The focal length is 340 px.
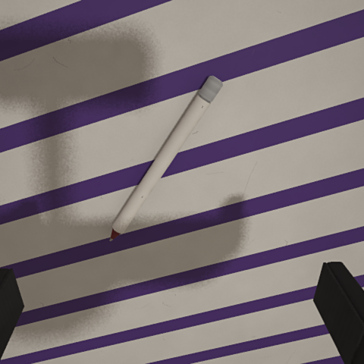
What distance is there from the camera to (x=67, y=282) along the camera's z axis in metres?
0.21

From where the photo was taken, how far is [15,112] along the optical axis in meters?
0.16

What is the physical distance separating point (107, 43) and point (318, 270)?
18.3cm

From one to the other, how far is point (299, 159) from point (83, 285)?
152mm

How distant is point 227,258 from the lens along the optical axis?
211 millimetres

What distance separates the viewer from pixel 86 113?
16.2cm

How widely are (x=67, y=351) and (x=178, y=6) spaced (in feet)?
0.78

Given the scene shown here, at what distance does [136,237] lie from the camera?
198 millimetres

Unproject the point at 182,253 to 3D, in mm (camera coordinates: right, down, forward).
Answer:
(0, 44, 206)

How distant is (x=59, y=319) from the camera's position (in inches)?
8.93

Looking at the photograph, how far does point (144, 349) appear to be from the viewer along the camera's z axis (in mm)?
246

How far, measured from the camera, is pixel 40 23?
14.3cm

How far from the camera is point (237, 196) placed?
0.623 feet

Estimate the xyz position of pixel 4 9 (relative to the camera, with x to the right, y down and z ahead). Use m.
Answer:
(-0.076, -0.073, 0.139)

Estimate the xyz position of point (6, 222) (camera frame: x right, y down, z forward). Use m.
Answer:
(-0.101, 0.023, 0.188)
